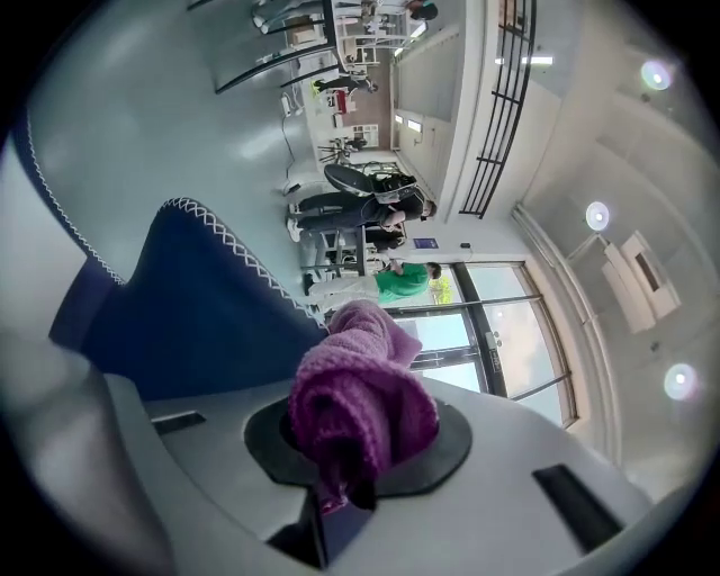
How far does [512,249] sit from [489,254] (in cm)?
76.7

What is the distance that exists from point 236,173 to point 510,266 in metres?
4.940

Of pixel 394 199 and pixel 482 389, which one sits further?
pixel 482 389

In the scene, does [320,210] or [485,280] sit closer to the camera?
[320,210]

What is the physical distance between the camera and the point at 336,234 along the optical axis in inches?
97.40

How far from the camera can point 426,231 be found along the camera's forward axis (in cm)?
337.5

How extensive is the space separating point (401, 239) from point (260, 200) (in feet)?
7.820

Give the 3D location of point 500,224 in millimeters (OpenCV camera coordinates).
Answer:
(3490, -1530, 3482)

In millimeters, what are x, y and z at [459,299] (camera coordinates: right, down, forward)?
(1803, 284, 2899)

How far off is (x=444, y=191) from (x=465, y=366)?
324.1cm

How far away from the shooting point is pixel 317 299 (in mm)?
1986

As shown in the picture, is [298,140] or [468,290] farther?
[468,290]

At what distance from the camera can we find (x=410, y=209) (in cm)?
156.4

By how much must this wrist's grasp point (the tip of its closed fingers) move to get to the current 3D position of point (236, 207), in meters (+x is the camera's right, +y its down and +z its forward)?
(-0.849, -0.578, 0.834)

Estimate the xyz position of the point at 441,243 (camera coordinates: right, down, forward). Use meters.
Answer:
(1.585, -0.826, 3.178)

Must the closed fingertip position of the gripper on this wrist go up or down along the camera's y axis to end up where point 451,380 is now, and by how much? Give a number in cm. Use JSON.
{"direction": "down", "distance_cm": 137.9}

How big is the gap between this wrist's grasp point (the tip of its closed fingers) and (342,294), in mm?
1868

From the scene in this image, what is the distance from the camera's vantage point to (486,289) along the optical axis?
2.974 metres

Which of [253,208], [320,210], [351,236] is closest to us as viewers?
[253,208]

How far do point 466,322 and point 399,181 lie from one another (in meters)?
2.480

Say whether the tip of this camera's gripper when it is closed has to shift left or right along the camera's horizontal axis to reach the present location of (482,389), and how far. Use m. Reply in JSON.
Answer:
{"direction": "right", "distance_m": 1.815}

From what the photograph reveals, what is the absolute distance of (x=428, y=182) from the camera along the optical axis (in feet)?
13.586

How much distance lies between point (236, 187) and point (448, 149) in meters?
3.398

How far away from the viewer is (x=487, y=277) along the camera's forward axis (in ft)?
10.315

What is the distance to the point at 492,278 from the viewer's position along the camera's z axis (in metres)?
3.116

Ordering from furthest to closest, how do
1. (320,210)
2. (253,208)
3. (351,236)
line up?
(351,236), (320,210), (253,208)

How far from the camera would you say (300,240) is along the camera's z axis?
2038 mm
